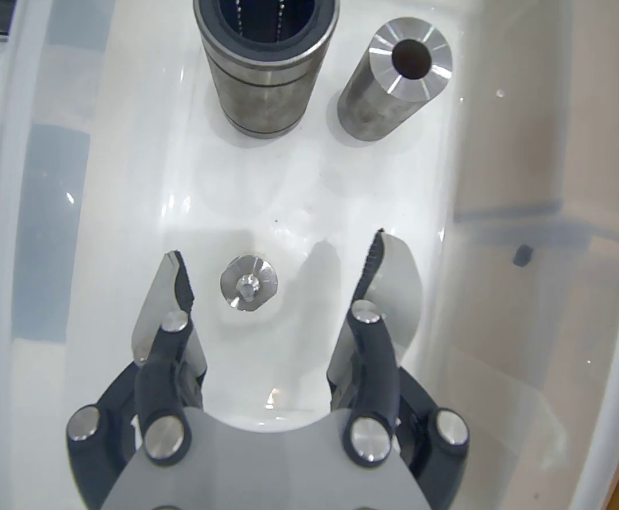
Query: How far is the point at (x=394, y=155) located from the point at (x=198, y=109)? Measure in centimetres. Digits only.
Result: 12.3
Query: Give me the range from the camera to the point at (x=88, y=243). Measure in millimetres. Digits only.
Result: 147
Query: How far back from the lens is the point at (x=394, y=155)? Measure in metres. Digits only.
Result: 0.174
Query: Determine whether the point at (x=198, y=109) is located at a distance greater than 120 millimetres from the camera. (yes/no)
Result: Yes
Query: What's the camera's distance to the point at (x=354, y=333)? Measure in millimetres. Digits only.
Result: 83
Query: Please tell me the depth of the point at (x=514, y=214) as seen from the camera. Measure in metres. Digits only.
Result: 0.136
